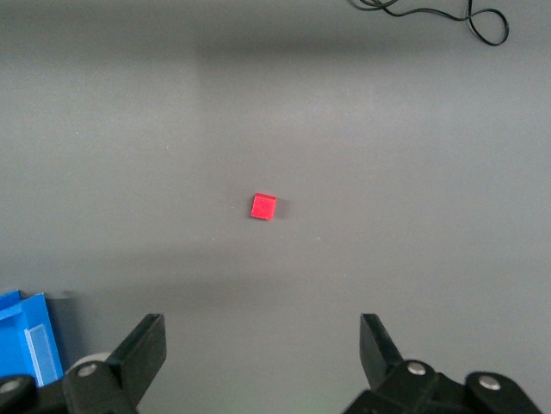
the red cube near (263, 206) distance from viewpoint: 58 cm
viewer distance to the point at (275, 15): 54 cm
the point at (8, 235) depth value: 59 cm
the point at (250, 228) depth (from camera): 60 cm
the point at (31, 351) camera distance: 54 cm
